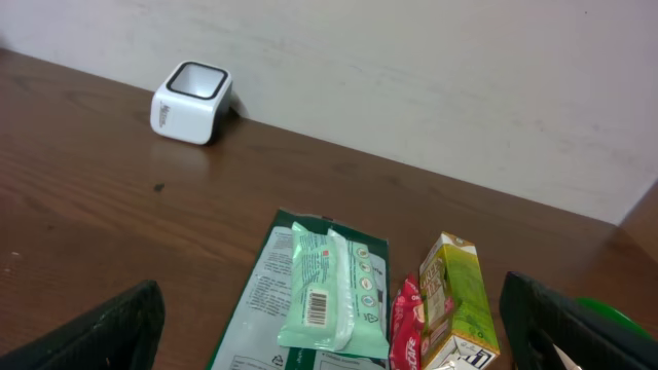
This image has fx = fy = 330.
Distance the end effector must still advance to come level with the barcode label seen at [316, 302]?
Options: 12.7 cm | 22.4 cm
12.7 cm
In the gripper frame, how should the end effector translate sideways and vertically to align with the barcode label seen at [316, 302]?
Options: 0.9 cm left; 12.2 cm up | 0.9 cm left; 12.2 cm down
0.9 cm left; 12.2 cm down
